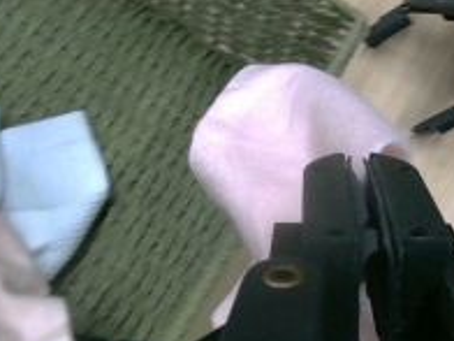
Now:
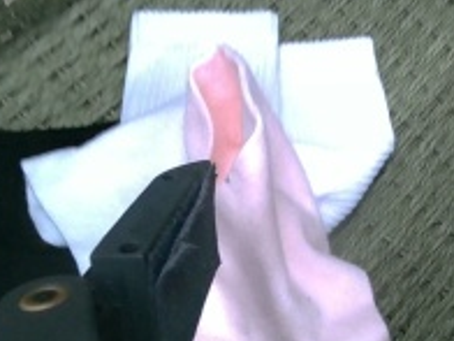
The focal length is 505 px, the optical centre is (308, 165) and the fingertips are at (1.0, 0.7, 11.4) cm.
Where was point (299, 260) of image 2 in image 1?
out of view
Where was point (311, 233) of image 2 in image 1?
[17, 281]
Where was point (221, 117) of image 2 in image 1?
out of view
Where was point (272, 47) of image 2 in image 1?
out of view
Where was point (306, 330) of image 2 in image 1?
out of view
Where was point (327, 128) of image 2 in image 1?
[49, 191]
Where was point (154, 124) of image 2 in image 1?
out of view
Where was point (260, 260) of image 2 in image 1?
out of view
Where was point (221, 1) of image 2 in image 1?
out of view
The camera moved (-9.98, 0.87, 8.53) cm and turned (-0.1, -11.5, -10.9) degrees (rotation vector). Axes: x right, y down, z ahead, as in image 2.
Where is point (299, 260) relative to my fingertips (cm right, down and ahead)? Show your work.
Same point in image 1: out of view, so can't triangulate
Depth ≈ 16.7 cm
Right of the camera = (x - centre x) · depth / focal length = (299 - 308) · 16.7 / 505 = -0.3 cm
Down from the camera = (y - centre y) · depth / focal length = (260 - 165) · 16.7 / 505 = 3.1 cm
Offset = (right, down, depth) - fingertips = (-0.3, 3.1, 16.7) - (1.0, 0.7, 11.4) = (-1.3, 2.4, 5.3) cm
Between the fingers? no
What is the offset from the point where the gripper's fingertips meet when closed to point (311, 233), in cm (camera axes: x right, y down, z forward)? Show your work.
Same point in image 1: (17, 281)
Lens distortion: small
Corrected for the turn = (17, 281) rotated by (0.1, 11.5, 10.9) degrees = (125, 227)
Parallax in x = 125 - 311 = -186 px
Pixels from centre = 125 - 308 = -183 px
Depth = (focal length · move right - pixels from centre · move ahead) / parallax = (505 · (-9.98) - (-183) · 8.53) / (-186) = (-5039.9 - (-1560.99)) / (-186) = -3478.91 / (-186) = 18.7 cm
Right of the camera = (x - centre x) · depth / focal length = (311 - 308) · 18.7 / 505 = 0.1 cm
Down from the camera = (y - centre y) · depth / focal length = (233 - 165) · 18.7 / 505 = 2.5 cm
Offset = (right, down, depth) - fingertips = (0.1, 2.5, 18.7) - (1.0, 0.7, 11.4) = (-0.9, 1.8, 7.3) cm
Between the fingers? no
